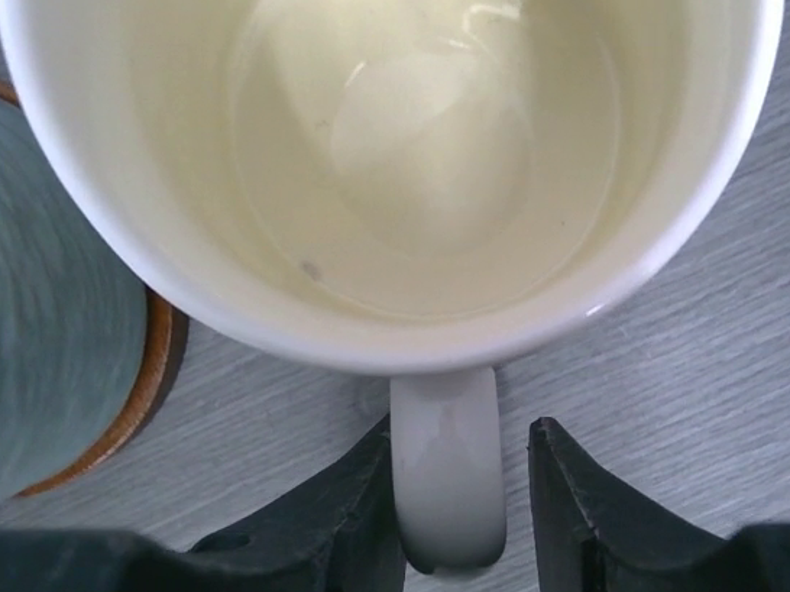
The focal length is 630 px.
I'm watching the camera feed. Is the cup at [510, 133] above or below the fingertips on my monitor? above
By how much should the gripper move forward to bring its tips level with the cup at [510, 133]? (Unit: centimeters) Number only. 6.0
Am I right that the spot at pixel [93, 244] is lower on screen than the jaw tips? no
